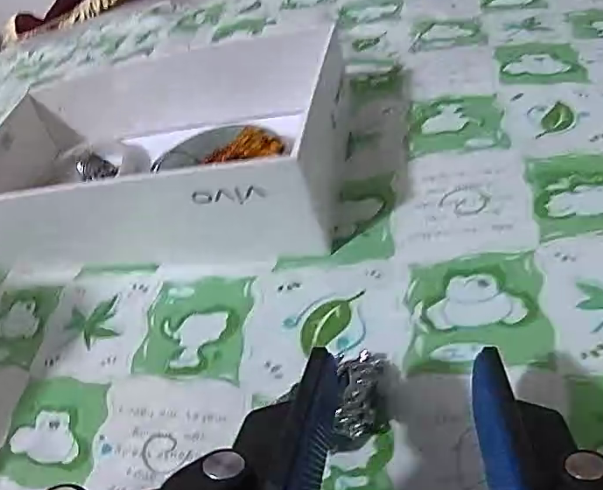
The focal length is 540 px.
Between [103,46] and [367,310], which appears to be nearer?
[367,310]

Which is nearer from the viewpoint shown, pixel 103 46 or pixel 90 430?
pixel 90 430

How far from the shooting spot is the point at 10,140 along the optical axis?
0.262 m

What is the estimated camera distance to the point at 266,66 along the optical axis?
0.792ft

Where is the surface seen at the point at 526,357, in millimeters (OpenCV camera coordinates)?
(63, 32, 140)

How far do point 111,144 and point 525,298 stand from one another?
0.226 m

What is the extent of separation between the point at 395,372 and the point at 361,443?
24 mm

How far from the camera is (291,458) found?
82 millimetres

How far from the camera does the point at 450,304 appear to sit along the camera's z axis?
0.527ft

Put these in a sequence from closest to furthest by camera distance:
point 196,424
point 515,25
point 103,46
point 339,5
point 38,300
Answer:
point 196,424 < point 38,300 < point 515,25 < point 339,5 < point 103,46

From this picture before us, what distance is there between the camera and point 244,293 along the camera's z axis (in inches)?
7.43

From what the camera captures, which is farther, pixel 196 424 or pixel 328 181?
pixel 328 181

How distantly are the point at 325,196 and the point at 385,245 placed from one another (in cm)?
2.7

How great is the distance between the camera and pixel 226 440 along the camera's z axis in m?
0.150

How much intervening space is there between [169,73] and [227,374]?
6.17 inches

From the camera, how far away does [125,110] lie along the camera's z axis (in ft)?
0.895

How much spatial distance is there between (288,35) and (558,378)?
0.587ft

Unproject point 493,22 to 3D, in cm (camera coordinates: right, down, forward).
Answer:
(10.9, -13.2, 28.3)

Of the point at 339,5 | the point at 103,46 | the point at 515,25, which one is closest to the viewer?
the point at 515,25

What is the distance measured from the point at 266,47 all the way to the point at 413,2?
146mm

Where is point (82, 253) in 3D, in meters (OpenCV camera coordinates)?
(-0.093, 0.004, 0.215)

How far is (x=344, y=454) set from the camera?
0.138m

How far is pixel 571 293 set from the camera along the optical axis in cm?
14.9
